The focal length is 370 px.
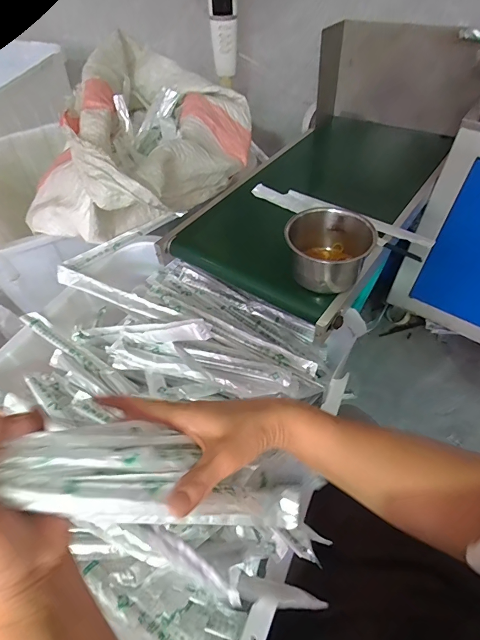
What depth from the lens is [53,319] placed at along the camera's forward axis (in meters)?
0.620

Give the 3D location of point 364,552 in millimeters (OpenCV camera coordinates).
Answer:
(147, 275, 438)

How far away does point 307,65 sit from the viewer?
4.075 ft

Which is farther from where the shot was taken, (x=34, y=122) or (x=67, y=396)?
(x=34, y=122)

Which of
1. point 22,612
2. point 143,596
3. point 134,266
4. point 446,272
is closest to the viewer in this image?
point 22,612

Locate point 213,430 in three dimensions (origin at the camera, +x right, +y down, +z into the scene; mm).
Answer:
(-20, 84, 281)

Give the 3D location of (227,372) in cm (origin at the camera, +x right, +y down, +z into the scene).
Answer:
(-1.9, 8.1, 57.7)

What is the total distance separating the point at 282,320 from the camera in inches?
26.93

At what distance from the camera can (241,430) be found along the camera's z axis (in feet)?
0.891

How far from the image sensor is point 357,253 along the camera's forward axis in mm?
610

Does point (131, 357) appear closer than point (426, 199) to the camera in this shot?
Yes

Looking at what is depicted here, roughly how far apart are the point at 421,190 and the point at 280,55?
0.819 m

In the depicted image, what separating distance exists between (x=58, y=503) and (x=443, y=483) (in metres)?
0.261

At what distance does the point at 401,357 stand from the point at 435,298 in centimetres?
20.0

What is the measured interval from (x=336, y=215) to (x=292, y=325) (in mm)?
207

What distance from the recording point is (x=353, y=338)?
637 mm

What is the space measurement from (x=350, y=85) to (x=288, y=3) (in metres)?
0.465

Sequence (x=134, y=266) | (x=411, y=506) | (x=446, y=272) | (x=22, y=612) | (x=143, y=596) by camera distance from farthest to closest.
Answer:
(x=446, y=272) > (x=134, y=266) > (x=143, y=596) > (x=411, y=506) > (x=22, y=612)

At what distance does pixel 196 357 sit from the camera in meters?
0.586

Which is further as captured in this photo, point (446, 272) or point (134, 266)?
point (446, 272)

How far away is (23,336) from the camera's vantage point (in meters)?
0.602

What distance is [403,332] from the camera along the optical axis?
43.49 inches

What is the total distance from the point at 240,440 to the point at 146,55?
87.9 cm
